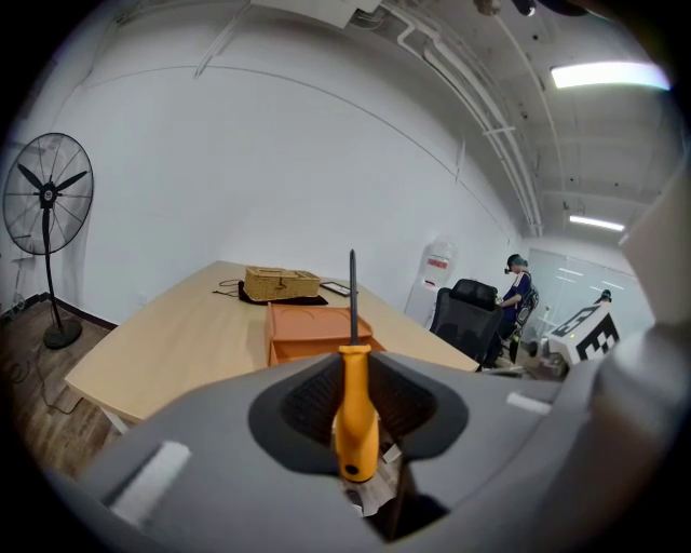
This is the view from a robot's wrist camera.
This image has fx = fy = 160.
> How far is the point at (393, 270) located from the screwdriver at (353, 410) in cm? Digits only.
136.8
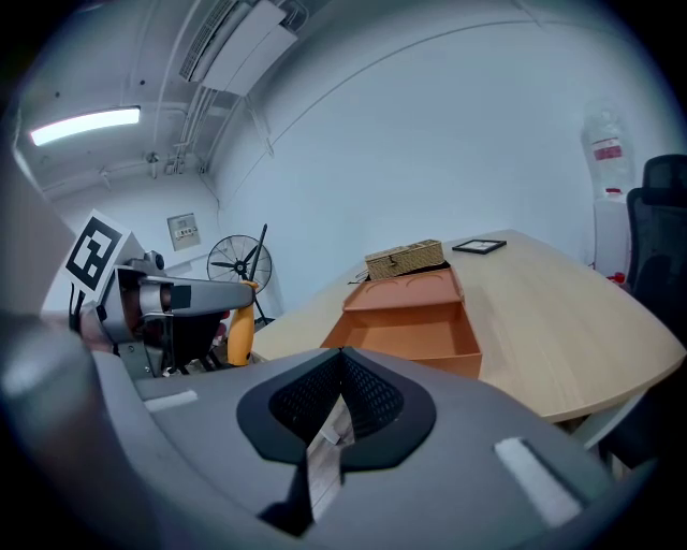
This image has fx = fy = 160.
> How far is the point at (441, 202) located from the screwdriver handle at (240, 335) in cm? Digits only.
106.1
